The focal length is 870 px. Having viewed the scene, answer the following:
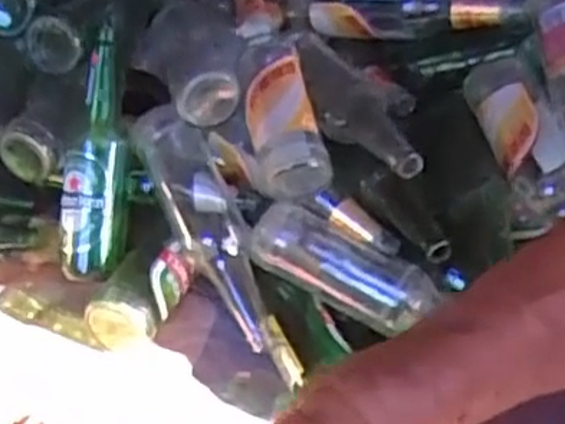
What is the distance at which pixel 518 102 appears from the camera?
0.852 metres

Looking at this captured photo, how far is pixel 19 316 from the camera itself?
0.854 metres

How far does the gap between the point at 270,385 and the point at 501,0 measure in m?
0.451

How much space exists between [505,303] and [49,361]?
59.8 centimetres

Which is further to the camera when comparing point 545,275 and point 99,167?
point 99,167

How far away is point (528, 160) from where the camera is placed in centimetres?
85.3

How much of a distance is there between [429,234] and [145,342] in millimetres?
284

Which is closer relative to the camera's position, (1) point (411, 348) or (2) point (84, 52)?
(1) point (411, 348)

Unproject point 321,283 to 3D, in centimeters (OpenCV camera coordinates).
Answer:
(3.5, 6.7, 82.2)

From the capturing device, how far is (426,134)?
95.4 cm

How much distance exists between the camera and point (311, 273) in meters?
0.825

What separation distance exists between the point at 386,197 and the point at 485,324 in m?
0.540

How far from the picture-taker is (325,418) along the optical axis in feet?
1.013

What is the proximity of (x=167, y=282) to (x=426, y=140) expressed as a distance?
1.065ft

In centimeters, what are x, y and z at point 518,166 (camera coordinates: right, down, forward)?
(22.1, -4.4, 85.2)

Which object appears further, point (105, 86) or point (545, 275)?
point (105, 86)

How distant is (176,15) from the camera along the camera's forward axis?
0.928 meters

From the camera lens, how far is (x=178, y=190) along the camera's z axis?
89.8 centimetres

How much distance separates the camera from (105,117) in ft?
2.933

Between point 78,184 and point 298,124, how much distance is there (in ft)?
0.730

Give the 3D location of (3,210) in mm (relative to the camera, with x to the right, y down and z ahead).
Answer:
(-305, -2, 931)
